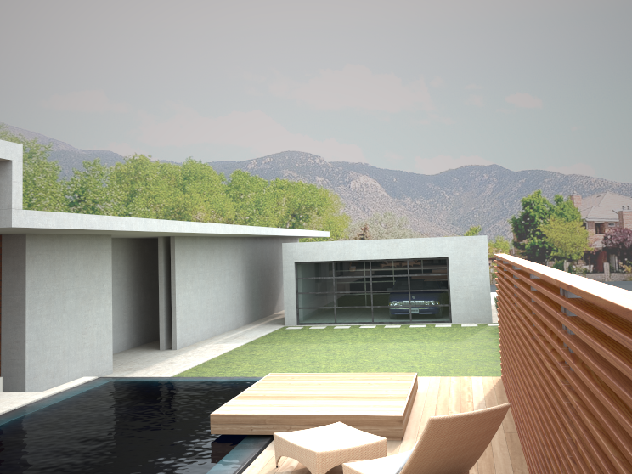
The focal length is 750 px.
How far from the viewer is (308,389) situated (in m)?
9.19

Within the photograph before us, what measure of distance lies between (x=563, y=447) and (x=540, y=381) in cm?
101

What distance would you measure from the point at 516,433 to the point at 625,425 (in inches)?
227

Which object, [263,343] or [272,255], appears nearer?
[263,343]

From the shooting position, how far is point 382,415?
25.2 feet

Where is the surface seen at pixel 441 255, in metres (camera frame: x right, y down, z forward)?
(4.07, 0.58, 24.66)

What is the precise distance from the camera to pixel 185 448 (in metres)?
7.69

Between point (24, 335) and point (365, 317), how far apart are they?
13.9m

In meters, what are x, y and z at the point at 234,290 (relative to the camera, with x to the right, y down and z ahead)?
(-2.71, 1.75, 25.26)

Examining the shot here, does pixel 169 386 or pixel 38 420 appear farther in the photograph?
pixel 169 386

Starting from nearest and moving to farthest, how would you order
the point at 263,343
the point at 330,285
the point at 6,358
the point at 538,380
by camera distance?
the point at 538,380 → the point at 6,358 → the point at 263,343 → the point at 330,285

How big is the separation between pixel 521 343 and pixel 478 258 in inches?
717

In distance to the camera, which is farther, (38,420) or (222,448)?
(38,420)

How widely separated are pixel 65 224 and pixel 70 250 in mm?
3251

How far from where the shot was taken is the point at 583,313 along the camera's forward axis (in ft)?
9.73

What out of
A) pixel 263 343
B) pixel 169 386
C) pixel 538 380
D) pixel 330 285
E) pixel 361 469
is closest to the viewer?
pixel 538 380

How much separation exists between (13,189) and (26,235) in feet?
10.4

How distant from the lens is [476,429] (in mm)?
5238

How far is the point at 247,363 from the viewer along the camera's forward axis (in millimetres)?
17341

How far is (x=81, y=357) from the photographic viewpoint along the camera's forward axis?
15053 mm

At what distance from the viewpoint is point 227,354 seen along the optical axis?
62.1ft

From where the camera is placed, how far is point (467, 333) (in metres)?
21.8

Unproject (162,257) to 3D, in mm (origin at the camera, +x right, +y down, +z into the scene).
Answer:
(-4100, 549, 20142)
